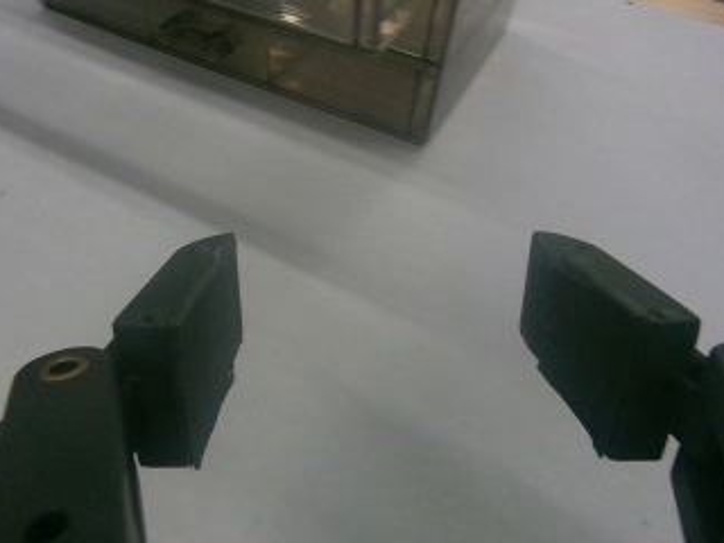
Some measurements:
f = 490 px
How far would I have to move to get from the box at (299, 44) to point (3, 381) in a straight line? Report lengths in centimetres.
16.7
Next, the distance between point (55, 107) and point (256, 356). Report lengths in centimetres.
16.1
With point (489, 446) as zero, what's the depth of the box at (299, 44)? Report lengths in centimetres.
7.0
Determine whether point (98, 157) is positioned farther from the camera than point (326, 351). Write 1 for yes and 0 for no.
1
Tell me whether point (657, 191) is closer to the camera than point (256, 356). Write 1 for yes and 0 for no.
0
